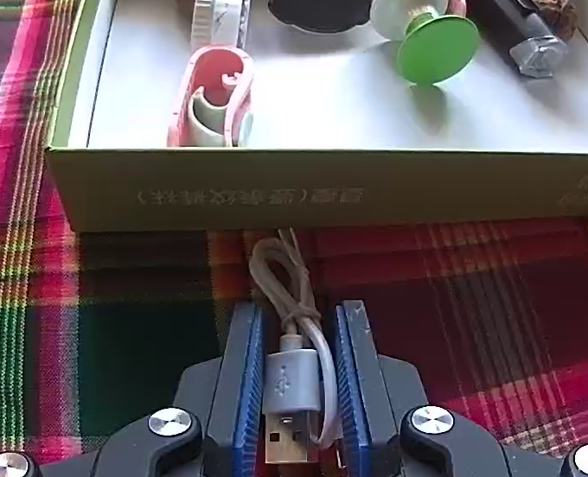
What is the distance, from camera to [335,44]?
0.203 m

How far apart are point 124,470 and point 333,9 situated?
7.29 inches

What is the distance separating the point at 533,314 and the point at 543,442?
41 mm

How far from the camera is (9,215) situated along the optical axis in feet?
0.479

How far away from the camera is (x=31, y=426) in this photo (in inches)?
4.62

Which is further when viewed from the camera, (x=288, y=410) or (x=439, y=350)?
(x=439, y=350)

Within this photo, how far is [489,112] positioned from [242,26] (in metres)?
0.102

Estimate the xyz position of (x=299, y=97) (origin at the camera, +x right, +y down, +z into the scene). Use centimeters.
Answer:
(0.2, -5.0, 18.5)

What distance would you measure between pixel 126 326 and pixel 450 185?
0.318 ft

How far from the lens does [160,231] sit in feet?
0.480

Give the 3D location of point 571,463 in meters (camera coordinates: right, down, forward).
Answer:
(0.041, 0.035, 0.068)

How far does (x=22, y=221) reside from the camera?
0.479 ft

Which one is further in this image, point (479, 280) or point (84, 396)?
point (479, 280)

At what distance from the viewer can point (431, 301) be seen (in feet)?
0.499

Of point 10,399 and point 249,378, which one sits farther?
point 10,399

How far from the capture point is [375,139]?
7.10 inches

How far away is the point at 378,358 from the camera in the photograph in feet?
0.325

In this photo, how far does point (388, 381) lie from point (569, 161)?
0.310 feet

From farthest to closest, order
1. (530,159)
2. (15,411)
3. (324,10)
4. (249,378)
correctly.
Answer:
(324,10) → (530,159) → (15,411) → (249,378)

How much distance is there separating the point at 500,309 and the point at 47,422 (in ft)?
0.430

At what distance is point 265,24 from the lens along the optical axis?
0.204 metres

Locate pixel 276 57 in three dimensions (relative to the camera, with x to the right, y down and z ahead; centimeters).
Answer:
(-0.7, -6.9, 19.5)

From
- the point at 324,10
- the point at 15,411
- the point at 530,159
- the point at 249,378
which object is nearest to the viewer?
the point at 249,378
